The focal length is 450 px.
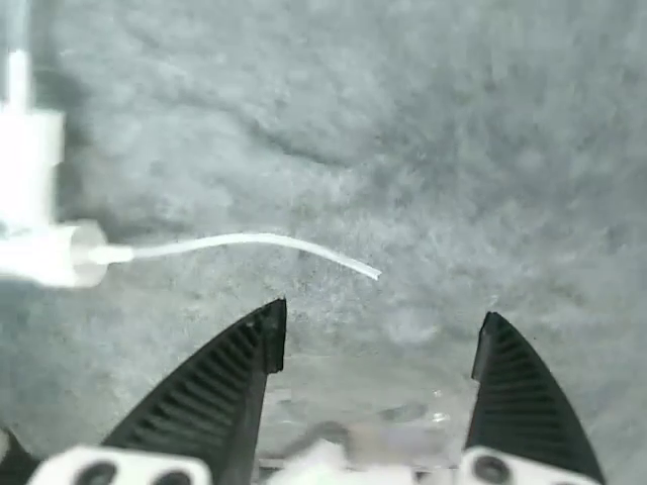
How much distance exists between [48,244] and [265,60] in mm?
107

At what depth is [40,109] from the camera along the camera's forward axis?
0.544 ft

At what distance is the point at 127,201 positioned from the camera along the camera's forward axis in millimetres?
179

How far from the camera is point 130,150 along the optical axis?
6.74 inches

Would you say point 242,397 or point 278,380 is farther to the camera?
point 278,380

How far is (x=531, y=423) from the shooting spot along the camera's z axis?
0.088 meters

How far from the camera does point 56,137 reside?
6.56 inches

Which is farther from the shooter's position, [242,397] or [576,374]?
[576,374]

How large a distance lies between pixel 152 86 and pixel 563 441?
161mm

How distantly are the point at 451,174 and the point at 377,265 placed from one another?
0.152ft

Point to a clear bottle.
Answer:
[368,399]

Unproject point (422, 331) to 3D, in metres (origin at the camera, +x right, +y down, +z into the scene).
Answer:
(0.039, 0.038, 0.198)

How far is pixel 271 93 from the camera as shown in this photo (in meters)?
0.163

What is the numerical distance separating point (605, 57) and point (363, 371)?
15.3 cm

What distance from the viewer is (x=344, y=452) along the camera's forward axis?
0.220 meters

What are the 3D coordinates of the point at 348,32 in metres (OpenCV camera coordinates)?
(0.005, -0.072, 0.155)

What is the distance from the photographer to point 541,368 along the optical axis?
10.5 centimetres
